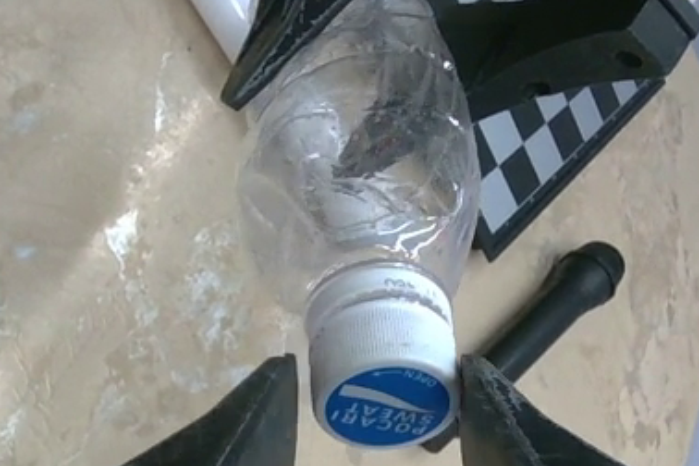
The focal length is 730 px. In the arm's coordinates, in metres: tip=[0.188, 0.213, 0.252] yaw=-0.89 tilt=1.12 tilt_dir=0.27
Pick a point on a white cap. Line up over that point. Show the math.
White cap: pixel (378, 317)
Spot straight below the gripper: (375, 374)
Offset right in the image ≈ -0.006 m
Offset up in the image ≈ 0.011 m
Image right, in the arm's axes = (cos(yaw), sin(yaw)) = (cos(-0.89), sin(-0.89)) = (0.629, -0.777)
Image up, in the arm's axes = (-sin(yaw), cos(yaw)) = (0.777, 0.629)
Move = offset right × image right + offset up × image up = -0.006 × (0.629, -0.777) + 0.011 × (0.777, 0.629) = (0.005, 0.012) m
Goal = tip + move = (0.188, 0.213) + (0.005, 0.012) = (0.193, 0.225) m
Distance to move = √(0.005² + 0.012²) = 0.013 m
Lined up already (within 0.02 m)? 0.013 < 0.02, so yes
